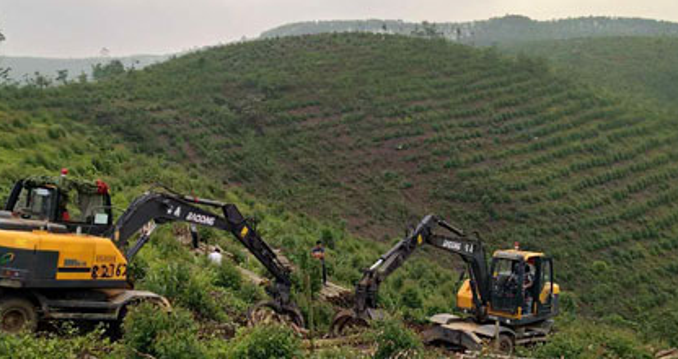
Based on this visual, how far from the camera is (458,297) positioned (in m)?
15.4

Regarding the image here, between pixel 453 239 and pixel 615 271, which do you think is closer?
pixel 453 239

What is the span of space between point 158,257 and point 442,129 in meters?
36.4

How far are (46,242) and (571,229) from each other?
34.5 meters

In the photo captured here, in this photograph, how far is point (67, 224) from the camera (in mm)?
10822

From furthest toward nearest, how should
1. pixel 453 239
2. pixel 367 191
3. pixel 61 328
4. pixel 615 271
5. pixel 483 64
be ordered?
1. pixel 483 64
2. pixel 367 191
3. pixel 615 271
4. pixel 453 239
5. pixel 61 328

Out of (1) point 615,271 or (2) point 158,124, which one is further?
(2) point 158,124

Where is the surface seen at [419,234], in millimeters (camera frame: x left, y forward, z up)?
(-1932, 15111, -1322)

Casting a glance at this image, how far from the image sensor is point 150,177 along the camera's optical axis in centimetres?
2987

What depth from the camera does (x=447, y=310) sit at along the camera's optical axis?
20480mm

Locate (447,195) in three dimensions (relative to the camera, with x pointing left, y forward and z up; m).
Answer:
(-7.20, 42.07, -1.04)

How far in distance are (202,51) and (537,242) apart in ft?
163

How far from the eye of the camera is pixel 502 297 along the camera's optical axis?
578 inches

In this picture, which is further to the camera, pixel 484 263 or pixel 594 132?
pixel 594 132

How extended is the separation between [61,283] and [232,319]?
15.0 feet

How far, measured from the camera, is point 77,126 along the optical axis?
4056 cm

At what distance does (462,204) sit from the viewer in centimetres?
4135

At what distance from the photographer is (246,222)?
13.6 meters

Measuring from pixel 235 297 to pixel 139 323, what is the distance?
6.90 m

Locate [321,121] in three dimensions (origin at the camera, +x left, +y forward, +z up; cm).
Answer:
(148, 5197, 486)

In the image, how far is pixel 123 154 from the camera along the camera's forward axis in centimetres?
3407

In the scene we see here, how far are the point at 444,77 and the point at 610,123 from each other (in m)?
15.6

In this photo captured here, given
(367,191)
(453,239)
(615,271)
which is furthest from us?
(367,191)
